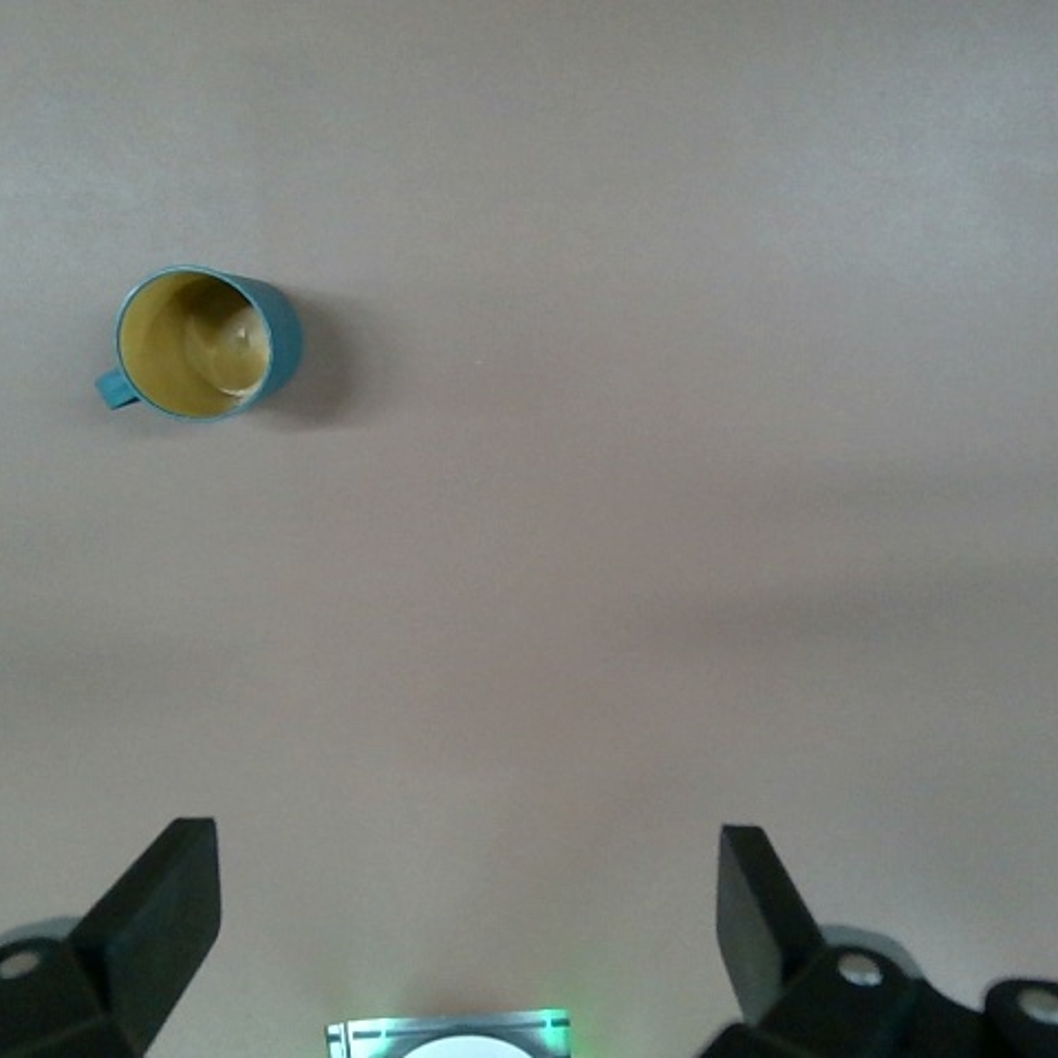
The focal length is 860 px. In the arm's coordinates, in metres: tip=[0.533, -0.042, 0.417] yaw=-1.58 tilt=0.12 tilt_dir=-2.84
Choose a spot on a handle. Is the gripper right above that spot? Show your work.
Handle: pixel (113, 386)
Spot straight below the gripper: (485, 477)
Offset right in the picture ≈ -0.203 m
Offset up in the picture ≈ 0.069 m
Picture right, in the arm's axes = (cos(yaw), sin(yaw)) = (cos(-1.58), sin(-1.58)) = (-0.009, -1.000)
Picture up, in the arm's axes = (-sin(yaw), cos(yaw)) = (1.000, -0.009)
Move = offset right × picture right + offset up × picture up = -0.203 × (-0.009, -1.000) + 0.069 × (1.000, -0.009) = (0.071, 0.202) m
Goal = tip + move = (0.533, -0.042) + (0.071, 0.202) = (0.604, 0.160) m
Distance to move = √(0.071² + 0.202²) = 0.214 m
Lined up (within 0.02 m)? 0.214 ≥ 0.02, so no
